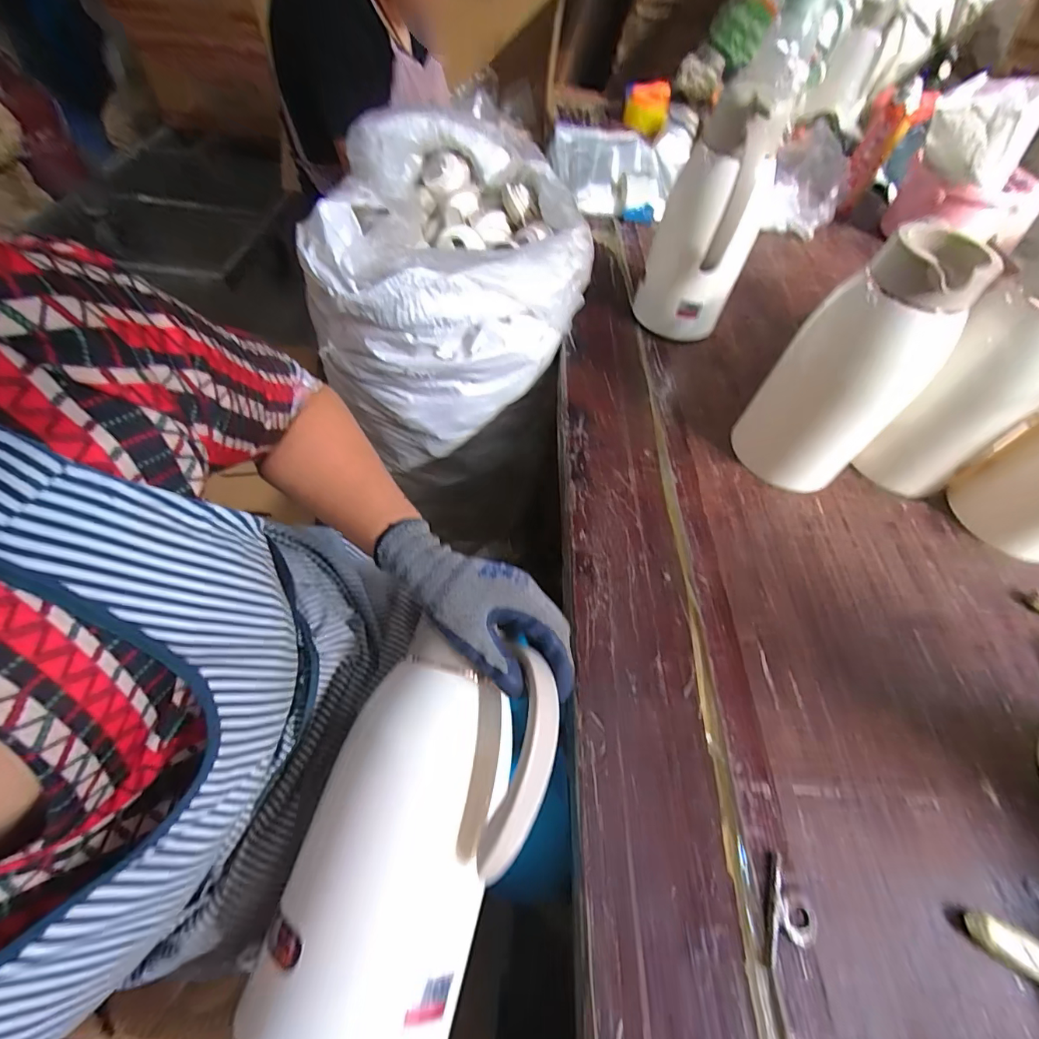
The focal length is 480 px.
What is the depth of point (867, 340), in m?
0.450
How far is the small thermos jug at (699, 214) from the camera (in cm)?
61.4
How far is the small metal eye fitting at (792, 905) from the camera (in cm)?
35.9
